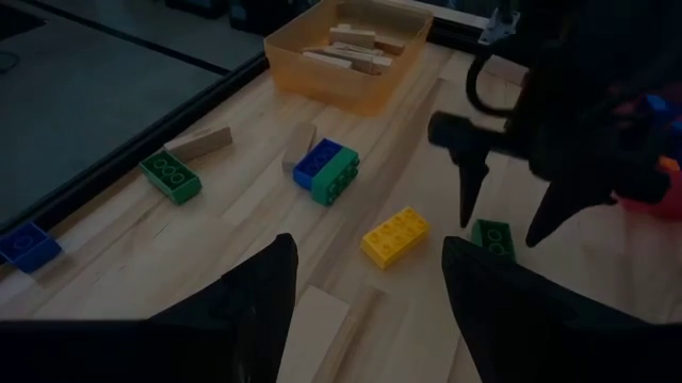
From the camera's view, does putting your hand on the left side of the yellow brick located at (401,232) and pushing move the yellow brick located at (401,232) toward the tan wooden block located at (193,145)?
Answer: no
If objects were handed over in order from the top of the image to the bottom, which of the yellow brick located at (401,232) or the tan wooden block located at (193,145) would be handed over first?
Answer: the tan wooden block
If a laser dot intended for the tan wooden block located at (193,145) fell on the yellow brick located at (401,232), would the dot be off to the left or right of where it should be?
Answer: right
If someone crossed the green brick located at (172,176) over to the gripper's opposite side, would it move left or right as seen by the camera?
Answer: right
